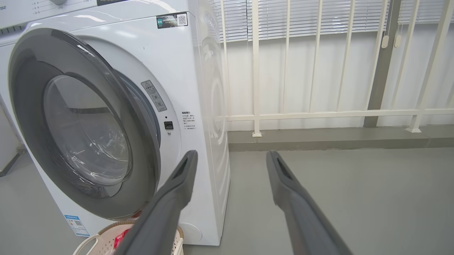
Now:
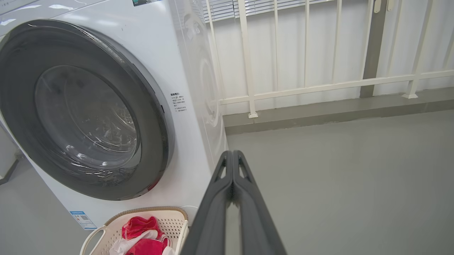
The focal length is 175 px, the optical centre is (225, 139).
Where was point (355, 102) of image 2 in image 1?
[358, 130]
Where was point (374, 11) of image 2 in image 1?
[382, 46]
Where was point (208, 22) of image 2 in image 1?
[222, 43]
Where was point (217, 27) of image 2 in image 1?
[230, 48]
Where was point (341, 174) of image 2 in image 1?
[342, 203]
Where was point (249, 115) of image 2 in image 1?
[253, 134]
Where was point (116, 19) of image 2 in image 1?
[139, 37]
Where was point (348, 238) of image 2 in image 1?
out of view
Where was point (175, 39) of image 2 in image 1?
[193, 61]
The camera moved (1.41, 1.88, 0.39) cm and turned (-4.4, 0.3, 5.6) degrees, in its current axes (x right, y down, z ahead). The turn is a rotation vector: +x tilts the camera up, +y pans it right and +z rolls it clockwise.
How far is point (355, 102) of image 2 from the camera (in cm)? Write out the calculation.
Match in image 1: (358, 130)
Lens distortion: small
Corrected for the turn = (358, 130) rotated by (4.4, -0.3, -5.6) degrees = (356, 104)
Parallax in y = 104 - 102 = 2 px, too small to triangulate
Depth ≈ 131.1 cm
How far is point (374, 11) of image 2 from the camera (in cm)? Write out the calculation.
Match in image 1: (382, 46)
Lens distortion: too large to triangulate
Depth ≈ 110.8 cm
